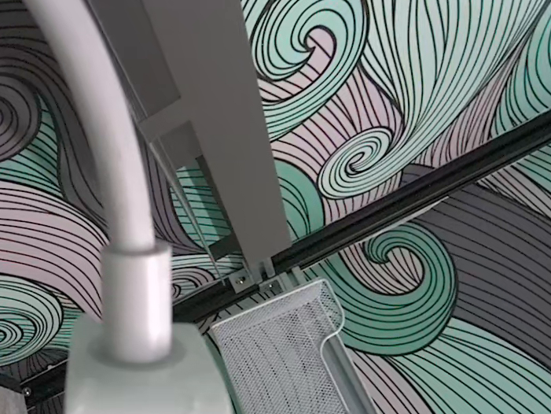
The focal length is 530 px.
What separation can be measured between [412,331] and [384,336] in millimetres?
34

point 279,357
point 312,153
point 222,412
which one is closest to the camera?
point 222,412

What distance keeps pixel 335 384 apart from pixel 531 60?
415 millimetres

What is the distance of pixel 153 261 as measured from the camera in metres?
0.071

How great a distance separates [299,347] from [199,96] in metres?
0.502

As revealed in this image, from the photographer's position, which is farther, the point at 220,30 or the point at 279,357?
the point at 279,357

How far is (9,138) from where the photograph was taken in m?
0.408

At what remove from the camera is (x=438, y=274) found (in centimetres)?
77.7

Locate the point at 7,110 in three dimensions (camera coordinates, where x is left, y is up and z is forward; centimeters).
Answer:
(21.1, 7.3, 38.8)

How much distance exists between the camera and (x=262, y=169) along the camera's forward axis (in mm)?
319

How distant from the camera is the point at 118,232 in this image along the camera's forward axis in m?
0.071

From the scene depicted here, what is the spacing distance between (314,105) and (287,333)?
0.920ft

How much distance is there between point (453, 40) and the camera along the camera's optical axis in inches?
24.22

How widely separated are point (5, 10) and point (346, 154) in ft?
1.435

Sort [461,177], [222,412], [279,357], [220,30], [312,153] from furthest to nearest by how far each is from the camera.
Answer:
1. [461,177]
2. [279,357]
3. [312,153]
4. [220,30]
5. [222,412]

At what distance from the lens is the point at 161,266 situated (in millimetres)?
71

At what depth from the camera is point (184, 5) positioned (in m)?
0.209

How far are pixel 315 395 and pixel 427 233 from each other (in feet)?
0.889

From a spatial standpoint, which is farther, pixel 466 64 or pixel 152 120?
pixel 466 64

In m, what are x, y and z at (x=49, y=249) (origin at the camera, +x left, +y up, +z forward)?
(0.247, -0.042, 0.538)

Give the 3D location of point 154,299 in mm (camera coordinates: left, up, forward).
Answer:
(17, -12, 71)

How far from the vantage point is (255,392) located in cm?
67.3
